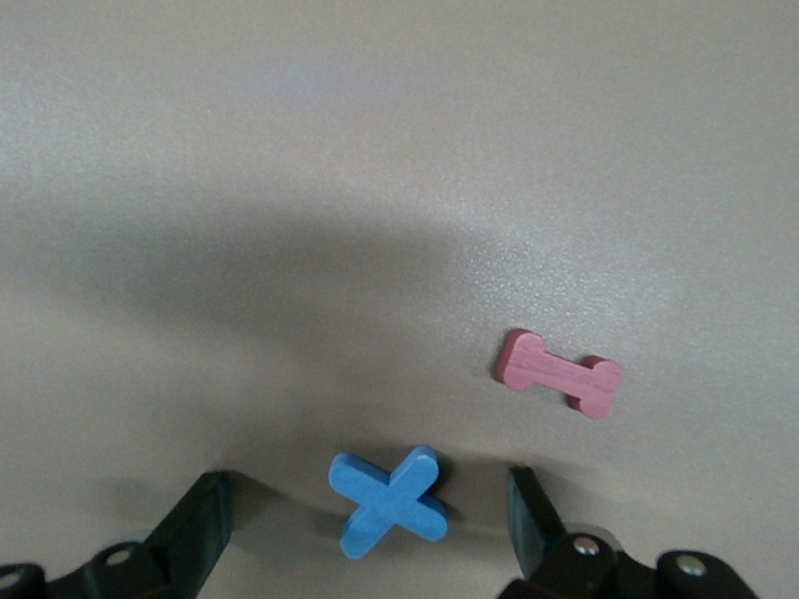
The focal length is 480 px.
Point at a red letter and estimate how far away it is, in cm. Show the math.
Location: (558, 371)
Edge pixels: (499, 352), (614, 394)
Apparent size = sqrt((614 - 499)**2 + (394 - 352)**2) = 122 px
Actual size ~ 3.5 cm
Distance = focal length * actual size / apparent size = 480 * 3.5 / 122 = 13.8 cm
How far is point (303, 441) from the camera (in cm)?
14.4
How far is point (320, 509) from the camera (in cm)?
14.5
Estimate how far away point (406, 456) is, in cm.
14.5
